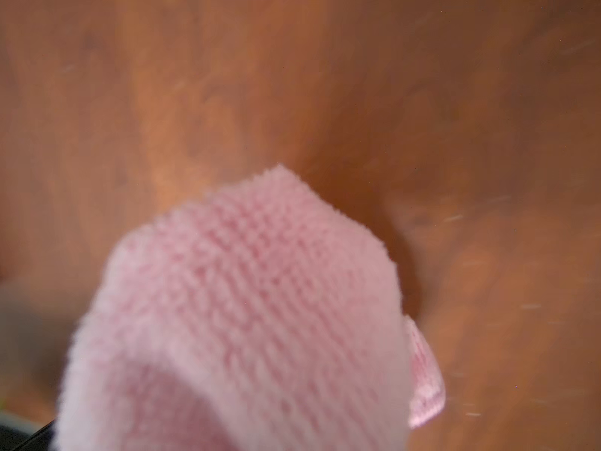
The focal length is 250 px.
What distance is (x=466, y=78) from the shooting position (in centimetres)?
9.2

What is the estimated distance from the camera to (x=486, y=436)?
153 millimetres

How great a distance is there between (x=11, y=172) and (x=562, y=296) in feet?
0.987

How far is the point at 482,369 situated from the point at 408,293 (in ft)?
0.195

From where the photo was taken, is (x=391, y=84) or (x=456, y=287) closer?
(x=391, y=84)

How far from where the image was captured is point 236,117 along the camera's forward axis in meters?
0.113

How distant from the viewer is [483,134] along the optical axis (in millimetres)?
97

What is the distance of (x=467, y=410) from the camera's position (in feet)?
0.486

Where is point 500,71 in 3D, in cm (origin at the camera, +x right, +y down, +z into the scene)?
(7.0, -5.1, 8.9)

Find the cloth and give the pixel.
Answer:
[251,312]

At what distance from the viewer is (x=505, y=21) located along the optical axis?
8.4 centimetres

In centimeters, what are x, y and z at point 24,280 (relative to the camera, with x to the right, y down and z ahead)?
(-20.6, 3.8, 18.7)

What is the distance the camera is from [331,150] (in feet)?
0.360

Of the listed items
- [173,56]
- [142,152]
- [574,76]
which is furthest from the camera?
[142,152]

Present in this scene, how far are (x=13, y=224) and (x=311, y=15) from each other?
22.2 centimetres

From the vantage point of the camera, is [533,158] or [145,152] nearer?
[533,158]

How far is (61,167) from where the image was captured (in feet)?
0.470

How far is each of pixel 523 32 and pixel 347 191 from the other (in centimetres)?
7.6
